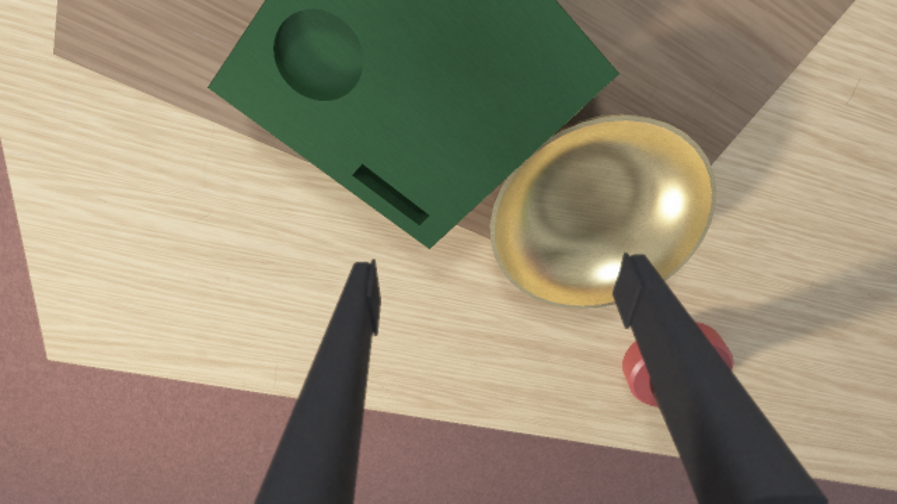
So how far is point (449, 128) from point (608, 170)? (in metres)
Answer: 0.130
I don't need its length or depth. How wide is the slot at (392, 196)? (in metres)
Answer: 0.010
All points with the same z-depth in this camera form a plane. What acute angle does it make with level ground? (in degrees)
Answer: 35
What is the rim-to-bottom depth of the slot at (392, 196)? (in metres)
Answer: 0.013
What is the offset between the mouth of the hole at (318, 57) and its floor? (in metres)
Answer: 0.011
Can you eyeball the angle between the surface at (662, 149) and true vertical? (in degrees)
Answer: 46
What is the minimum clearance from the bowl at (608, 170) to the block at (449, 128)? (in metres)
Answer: 0.004
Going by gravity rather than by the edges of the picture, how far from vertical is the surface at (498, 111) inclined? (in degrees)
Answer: 90
